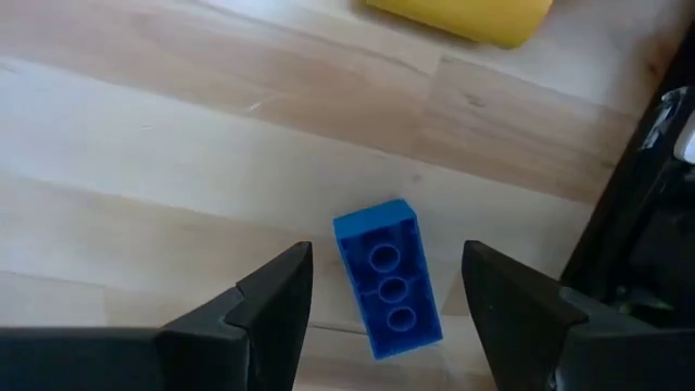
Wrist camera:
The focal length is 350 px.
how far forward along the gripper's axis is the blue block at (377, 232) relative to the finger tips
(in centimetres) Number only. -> 2.8
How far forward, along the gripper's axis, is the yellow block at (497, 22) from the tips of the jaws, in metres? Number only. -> 0.030
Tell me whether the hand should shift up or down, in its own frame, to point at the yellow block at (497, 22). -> up
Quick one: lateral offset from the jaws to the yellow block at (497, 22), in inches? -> right 1.4
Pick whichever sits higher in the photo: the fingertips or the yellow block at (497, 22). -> the yellow block at (497, 22)
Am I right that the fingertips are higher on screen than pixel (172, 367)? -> yes
